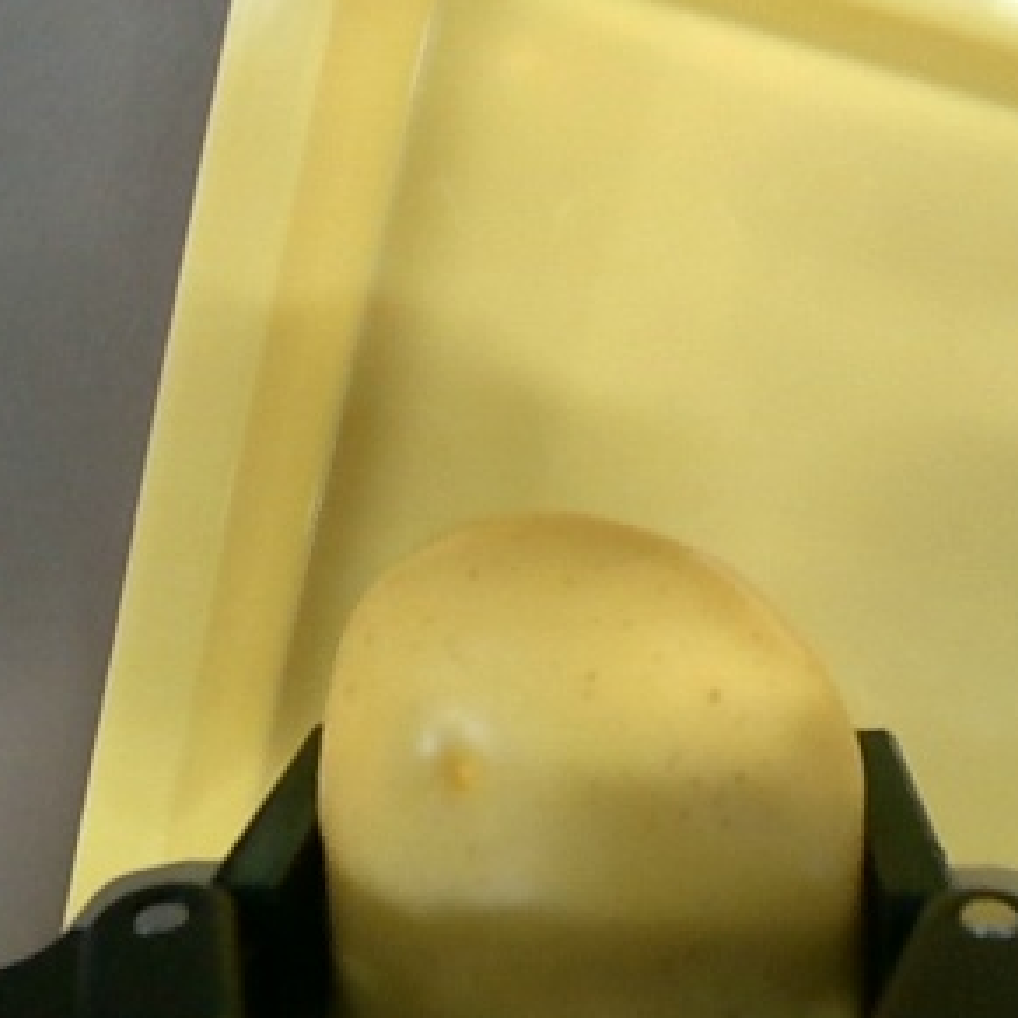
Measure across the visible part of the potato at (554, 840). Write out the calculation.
Physical size ≈ 5.3 cm
Endpoints: (328, 860), (858, 814)
Apparent size = √((858 - 328)² + (860 - 814)²) = 532 px
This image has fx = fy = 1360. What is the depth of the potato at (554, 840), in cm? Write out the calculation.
Distance from the camera = focal length · physical size / apparent size = 1360 · 5.3 / 532 = 13.5 cm
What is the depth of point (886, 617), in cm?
25.2
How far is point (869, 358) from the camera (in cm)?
23.7
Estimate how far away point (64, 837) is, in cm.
27.4
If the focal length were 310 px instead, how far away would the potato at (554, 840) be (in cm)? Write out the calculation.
Distance from the camera = focal length · physical size / apparent size = 310 · 5.3 / 532 = 3.1 cm
